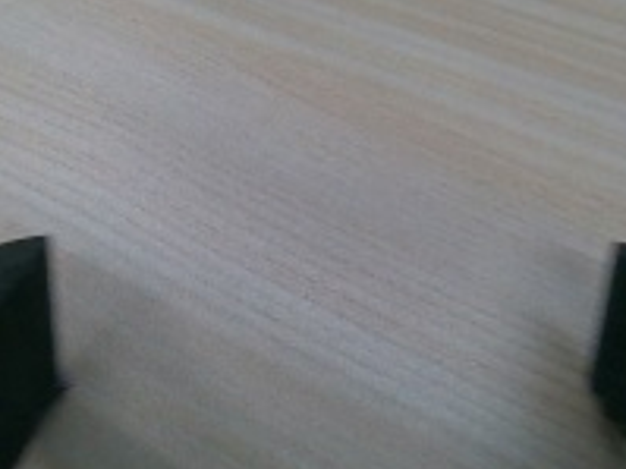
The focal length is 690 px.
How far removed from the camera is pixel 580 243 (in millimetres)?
120

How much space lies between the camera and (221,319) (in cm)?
11.0

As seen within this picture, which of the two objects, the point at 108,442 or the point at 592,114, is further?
the point at 592,114

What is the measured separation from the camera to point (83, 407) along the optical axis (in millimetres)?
102

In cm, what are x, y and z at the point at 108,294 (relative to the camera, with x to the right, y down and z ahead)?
(-3.4, 1.0, 11.0)

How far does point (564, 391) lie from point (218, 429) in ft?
0.175

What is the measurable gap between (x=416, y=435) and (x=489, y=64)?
0.074 m

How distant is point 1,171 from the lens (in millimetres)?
118

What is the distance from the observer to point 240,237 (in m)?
0.116

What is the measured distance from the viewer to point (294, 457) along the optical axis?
10.1 cm

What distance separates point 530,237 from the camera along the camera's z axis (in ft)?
0.394

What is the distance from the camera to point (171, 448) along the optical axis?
101mm

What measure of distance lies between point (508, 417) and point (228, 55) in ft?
0.271

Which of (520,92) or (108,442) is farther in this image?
(520,92)

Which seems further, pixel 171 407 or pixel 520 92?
pixel 520 92

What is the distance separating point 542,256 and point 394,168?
2.9 centimetres

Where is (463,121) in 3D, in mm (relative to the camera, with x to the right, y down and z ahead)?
(28, -21, 130)

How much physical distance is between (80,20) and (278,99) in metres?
0.045

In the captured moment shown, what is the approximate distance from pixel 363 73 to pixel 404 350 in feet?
0.181

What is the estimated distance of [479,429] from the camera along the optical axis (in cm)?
10.5

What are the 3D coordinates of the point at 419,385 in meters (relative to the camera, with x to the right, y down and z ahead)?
(0.016, 0.023, 0.108)
